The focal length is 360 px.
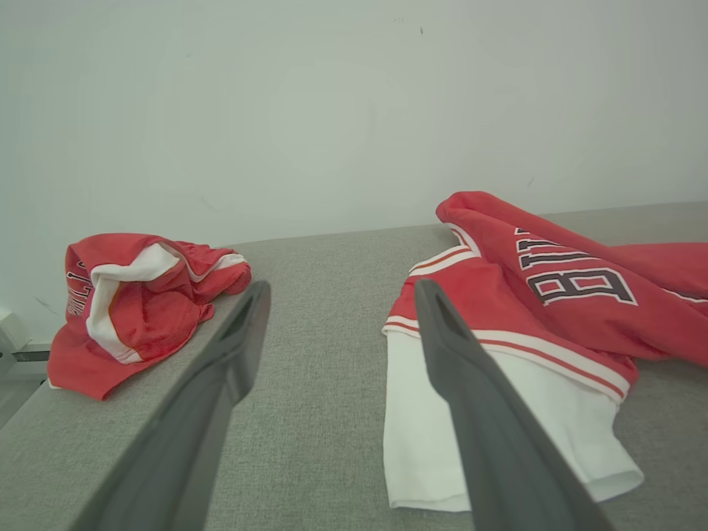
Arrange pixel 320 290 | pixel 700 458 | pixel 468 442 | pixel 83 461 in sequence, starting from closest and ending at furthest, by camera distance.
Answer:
pixel 468 442, pixel 700 458, pixel 83 461, pixel 320 290

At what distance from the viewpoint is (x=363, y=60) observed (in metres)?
0.559

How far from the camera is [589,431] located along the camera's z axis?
19.4 cm

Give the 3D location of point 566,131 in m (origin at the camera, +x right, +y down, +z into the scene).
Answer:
(0.344, -0.217, 0.596)

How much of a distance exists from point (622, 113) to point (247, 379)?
72.5 centimetres

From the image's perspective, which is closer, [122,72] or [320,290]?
[320,290]

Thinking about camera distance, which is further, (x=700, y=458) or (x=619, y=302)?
(x=619, y=302)

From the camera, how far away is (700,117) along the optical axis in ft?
1.898

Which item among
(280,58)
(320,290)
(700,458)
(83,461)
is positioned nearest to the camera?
(700,458)

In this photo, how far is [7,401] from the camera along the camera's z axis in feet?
2.298

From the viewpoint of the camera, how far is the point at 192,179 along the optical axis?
642mm

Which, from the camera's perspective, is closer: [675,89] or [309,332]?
[309,332]

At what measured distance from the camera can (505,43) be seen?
1.790 ft

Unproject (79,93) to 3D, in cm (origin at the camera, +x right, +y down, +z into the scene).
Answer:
(-46.6, -29.4, 58.2)

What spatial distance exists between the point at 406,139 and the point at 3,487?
0.625 metres

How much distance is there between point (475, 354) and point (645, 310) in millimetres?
211

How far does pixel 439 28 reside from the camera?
21.23 inches

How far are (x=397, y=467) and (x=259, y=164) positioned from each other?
1.819 ft

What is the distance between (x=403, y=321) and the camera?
285mm

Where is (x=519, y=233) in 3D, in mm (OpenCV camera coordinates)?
(141, -27, 312)

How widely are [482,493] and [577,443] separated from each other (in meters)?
0.165

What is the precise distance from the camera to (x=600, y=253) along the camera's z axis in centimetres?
29.8

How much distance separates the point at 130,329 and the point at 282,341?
4.93 inches
